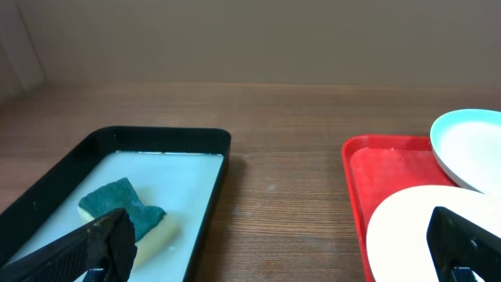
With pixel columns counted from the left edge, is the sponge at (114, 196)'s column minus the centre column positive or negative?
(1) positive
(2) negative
2
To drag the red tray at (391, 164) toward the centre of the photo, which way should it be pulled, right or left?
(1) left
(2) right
1
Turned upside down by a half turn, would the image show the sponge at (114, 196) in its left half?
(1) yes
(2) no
2
